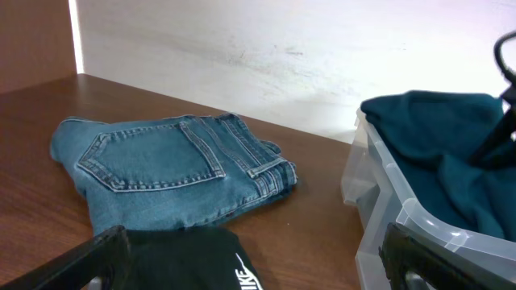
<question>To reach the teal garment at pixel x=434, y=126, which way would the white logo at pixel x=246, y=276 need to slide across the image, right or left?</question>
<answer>Right</answer>
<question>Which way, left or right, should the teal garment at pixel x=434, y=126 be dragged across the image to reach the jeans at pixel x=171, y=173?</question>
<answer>Left</answer>
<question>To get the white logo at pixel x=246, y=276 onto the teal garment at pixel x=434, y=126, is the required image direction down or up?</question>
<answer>Up</answer>
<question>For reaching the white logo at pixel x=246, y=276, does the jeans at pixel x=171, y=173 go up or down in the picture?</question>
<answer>Down</answer>
